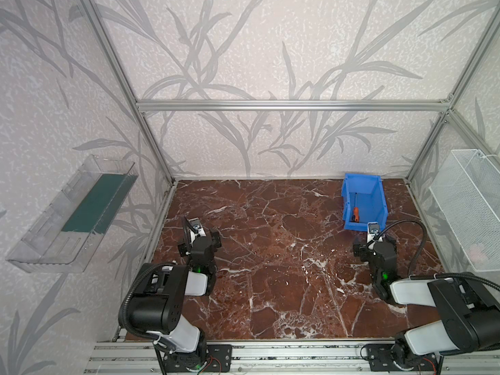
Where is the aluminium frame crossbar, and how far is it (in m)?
(440, 105), 0.960 m
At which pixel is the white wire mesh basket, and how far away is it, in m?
(491, 224), 0.656 m
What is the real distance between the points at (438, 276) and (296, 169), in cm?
81.5
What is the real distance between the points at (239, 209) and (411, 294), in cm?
73.7
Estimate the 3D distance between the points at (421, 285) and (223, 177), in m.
0.971
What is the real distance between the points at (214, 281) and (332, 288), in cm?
41.7
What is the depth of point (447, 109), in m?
0.963
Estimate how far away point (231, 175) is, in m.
1.269
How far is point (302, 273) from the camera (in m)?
0.930
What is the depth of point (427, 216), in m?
1.151
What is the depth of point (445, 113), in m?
0.976
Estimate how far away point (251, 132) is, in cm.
108.5
